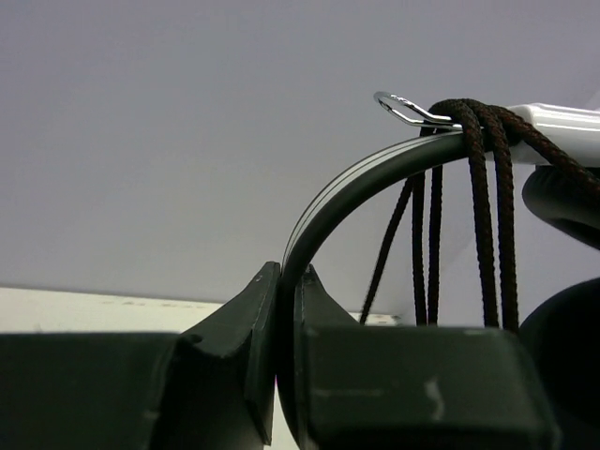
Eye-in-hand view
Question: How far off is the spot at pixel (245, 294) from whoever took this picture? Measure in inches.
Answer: About 4.2 inches

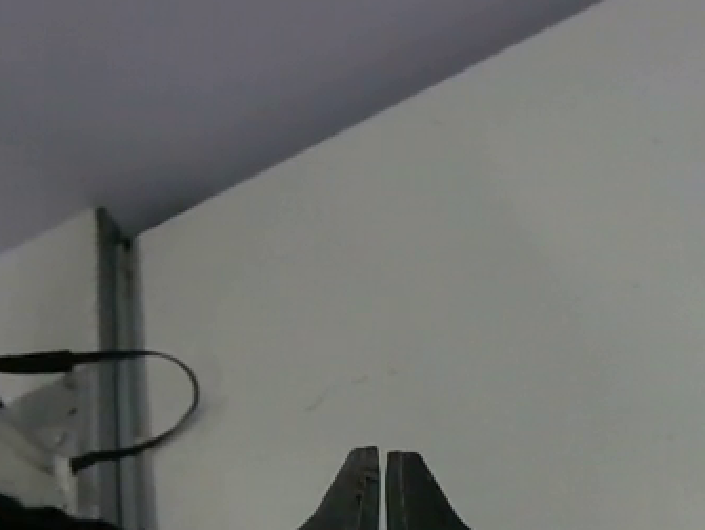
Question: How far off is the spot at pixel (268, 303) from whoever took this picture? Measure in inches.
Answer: About 23.3 inches

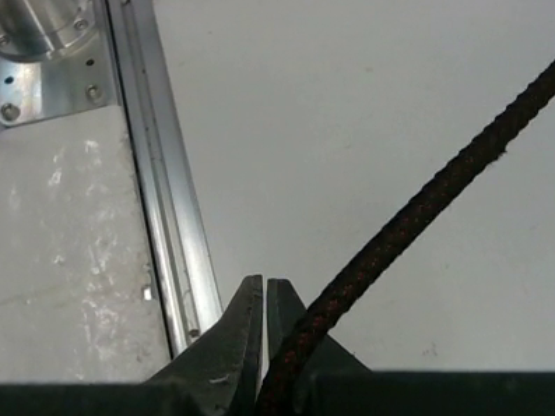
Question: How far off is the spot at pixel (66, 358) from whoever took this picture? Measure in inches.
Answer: About 12.7 inches

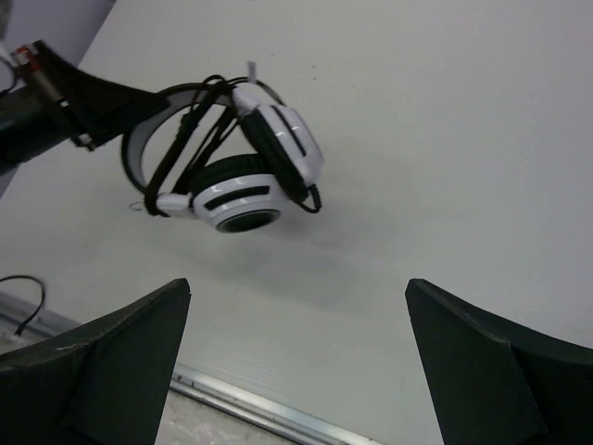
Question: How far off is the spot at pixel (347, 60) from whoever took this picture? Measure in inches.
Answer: About 23.8 inches

